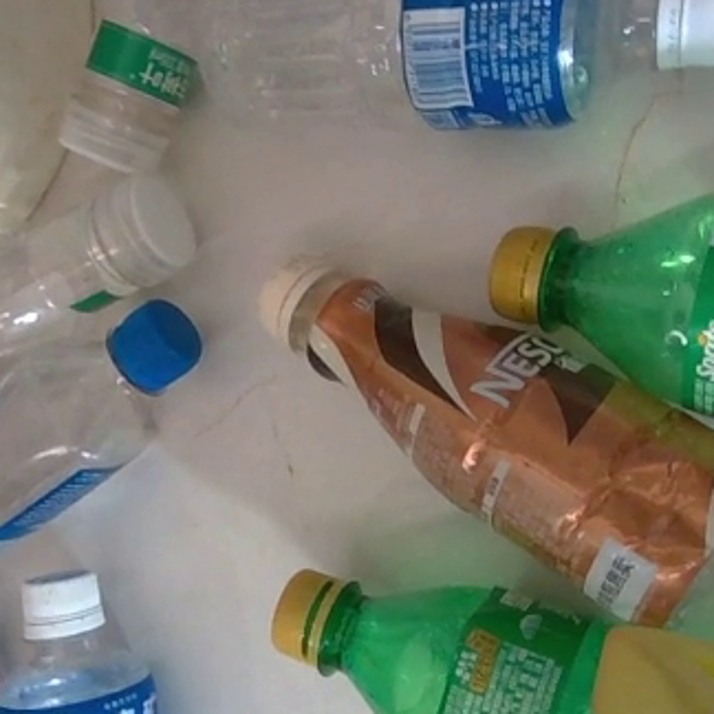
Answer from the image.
Reading the picture upward from its lower edge, which comes last, the brown bottle located at x=556, y=448 or the green bottle located at x=501, y=690?
=> the brown bottle
If you pan a magnifier upward starting at the photo's bottom edge, which of the green bottle located at x=501, y=690 or the brown bottle located at x=556, y=448 does it pass over first?
=> the green bottle
Does a leftward nudge carry the brown bottle located at x=556, y=448 toward the centre or away from the centre of the image?
=> toward the centre
